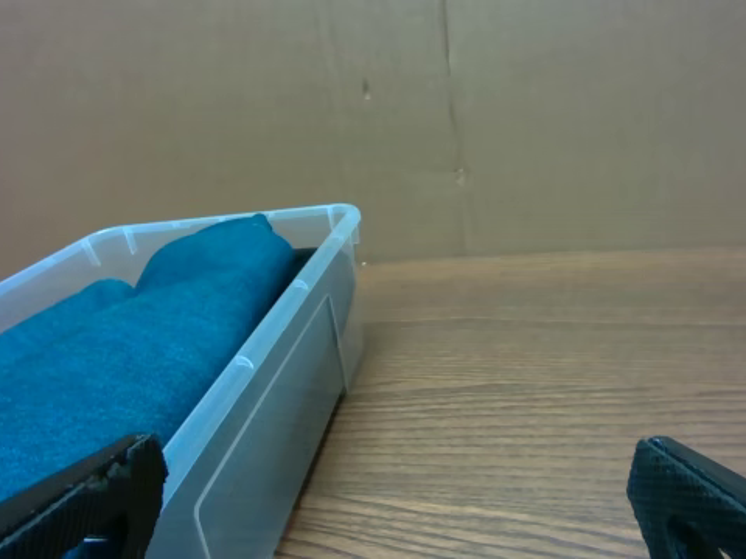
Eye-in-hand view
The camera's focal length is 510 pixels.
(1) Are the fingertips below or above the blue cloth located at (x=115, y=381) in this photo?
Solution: below
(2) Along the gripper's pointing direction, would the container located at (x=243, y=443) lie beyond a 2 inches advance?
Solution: yes
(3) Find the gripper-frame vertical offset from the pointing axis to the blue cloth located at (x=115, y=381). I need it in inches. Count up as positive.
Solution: -3.2
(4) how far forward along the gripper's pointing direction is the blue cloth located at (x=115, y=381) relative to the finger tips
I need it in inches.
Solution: 5.3
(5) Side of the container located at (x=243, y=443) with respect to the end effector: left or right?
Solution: left
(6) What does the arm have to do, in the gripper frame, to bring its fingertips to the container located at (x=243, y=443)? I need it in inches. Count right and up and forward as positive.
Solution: (-3.0, -4.2, 4.7)
